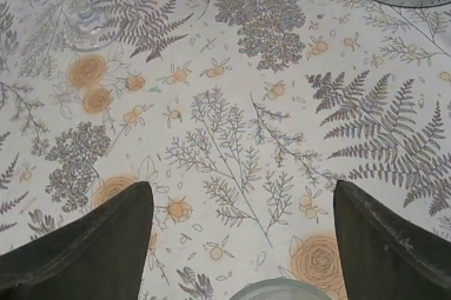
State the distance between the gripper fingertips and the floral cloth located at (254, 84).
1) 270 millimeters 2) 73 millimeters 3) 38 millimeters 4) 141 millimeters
1)
